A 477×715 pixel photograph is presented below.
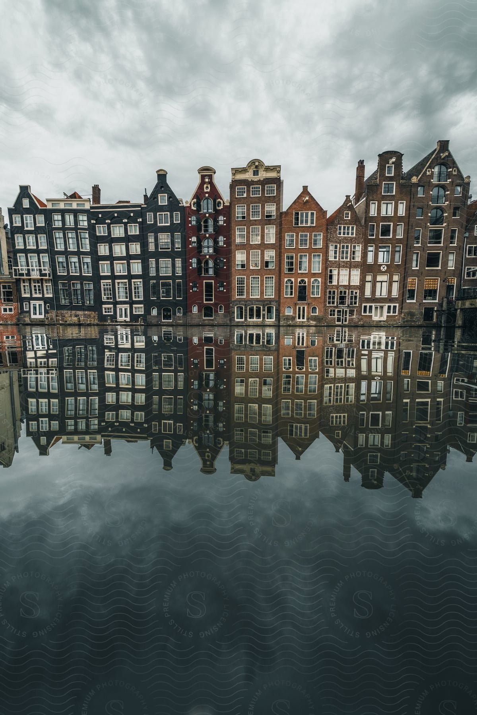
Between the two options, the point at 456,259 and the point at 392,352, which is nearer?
the point at 392,352

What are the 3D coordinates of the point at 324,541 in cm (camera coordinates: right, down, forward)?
(102, 217, 376)

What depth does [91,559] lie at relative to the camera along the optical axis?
3521 millimetres

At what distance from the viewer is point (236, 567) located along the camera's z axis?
11.2ft

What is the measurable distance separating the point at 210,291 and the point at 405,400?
1533 inches

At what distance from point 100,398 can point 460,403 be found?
10232 millimetres

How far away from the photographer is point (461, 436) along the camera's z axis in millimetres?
6766

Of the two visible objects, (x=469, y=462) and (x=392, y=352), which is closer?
(x=469, y=462)

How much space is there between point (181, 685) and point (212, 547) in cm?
125

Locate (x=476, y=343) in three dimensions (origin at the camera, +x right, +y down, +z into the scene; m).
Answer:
(17.68, -1.05, 23.64)

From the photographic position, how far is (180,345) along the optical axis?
21.2 m

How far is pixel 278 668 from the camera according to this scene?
257 centimetres

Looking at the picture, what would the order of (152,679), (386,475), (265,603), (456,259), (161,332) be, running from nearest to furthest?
(152,679)
(265,603)
(386,475)
(161,332)
(456,259)

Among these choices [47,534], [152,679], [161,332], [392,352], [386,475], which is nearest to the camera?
[152,679]

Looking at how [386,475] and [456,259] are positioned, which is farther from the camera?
[456,259]

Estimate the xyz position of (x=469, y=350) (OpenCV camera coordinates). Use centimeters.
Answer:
(1436, -43, 1973)

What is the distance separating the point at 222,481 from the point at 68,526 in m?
2.14

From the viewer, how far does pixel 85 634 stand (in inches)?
110

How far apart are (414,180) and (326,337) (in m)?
29.6

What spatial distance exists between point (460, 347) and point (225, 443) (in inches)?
841

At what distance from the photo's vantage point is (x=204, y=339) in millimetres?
25609

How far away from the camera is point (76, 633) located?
2.80 m

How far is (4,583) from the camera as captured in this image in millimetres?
3264
